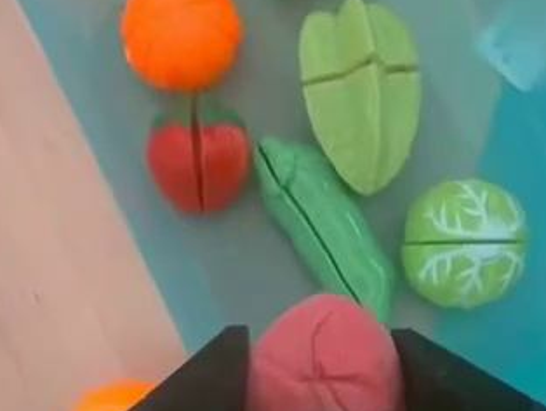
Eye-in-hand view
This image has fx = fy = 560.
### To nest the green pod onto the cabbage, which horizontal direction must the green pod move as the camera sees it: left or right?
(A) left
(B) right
(B) right

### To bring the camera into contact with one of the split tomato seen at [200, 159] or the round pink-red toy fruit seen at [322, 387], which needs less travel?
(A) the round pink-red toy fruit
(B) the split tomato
(A) the round pink-red toy fruit

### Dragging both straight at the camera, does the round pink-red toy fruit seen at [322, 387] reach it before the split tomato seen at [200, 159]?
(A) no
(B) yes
(B) yes

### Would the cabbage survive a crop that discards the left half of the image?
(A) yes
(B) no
(A) yes

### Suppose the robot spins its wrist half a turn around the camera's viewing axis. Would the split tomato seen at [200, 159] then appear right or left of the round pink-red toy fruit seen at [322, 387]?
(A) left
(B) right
(B) right

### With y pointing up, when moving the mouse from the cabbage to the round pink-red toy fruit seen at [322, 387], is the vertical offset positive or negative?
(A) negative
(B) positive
(A) negative

